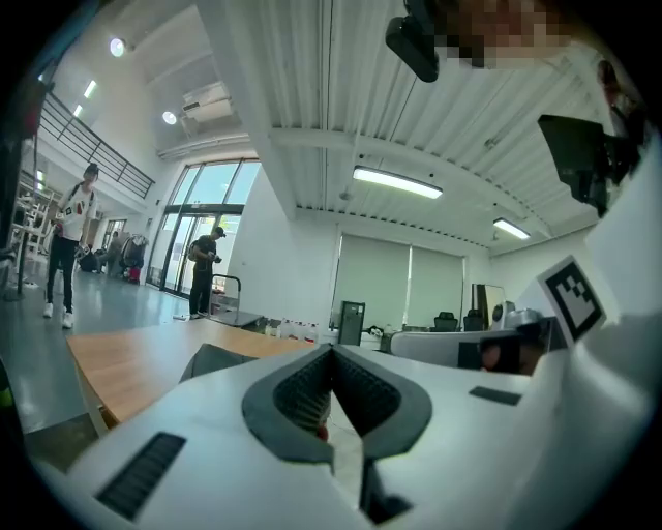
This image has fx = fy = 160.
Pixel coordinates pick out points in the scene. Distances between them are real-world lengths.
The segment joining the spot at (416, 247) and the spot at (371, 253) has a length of 115.8 cm.
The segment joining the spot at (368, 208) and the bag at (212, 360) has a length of 320.3 cm.
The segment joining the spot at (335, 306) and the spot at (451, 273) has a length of 304.5 cm.
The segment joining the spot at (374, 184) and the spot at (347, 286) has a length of 202.4 cm.
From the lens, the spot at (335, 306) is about 316.8 cm away.
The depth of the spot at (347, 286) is 326.3 cm.
